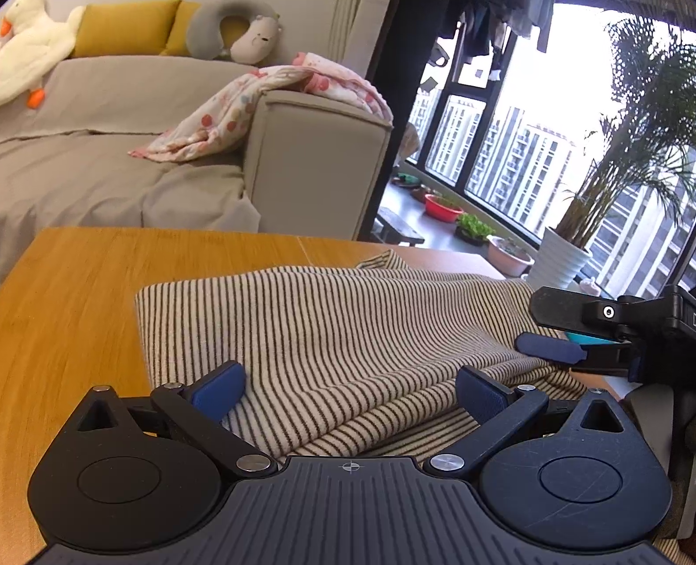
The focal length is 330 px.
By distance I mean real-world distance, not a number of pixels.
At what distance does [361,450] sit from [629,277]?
2179 mm

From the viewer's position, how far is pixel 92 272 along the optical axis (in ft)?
0.613

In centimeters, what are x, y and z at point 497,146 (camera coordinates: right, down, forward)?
(123.8, -113.5, 236.2)

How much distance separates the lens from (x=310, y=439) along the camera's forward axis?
0.121 meters

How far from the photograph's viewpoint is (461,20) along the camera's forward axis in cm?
180.5

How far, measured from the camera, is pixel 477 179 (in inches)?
103.55

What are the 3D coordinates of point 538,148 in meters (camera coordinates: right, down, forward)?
(1.423, -1.011, 2.016)

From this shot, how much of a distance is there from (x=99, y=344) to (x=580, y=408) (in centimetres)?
21.7

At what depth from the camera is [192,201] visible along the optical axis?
509 millimetres

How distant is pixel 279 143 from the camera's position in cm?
50.8

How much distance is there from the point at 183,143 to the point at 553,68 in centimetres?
247.3

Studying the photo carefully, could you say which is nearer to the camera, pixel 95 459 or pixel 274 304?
pixel 95 459

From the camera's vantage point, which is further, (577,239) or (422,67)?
(577,239)

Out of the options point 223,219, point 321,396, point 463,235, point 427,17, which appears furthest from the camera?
point 463,235

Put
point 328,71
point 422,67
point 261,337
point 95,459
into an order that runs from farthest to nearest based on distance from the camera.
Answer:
1. point 422,67
2. point 328,71
3. point 261,337
4. point 95,459

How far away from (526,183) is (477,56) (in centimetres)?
125.9

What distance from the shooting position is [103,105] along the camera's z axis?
723 mm

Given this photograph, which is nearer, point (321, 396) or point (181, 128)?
point (321, 396)

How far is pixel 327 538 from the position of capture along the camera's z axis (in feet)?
0.128

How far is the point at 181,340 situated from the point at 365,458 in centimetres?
11.4

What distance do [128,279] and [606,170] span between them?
1932 mm

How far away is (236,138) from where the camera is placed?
62.8 centimetres

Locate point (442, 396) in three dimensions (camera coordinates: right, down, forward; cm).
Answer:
(4.5, 5.4, 14.5)
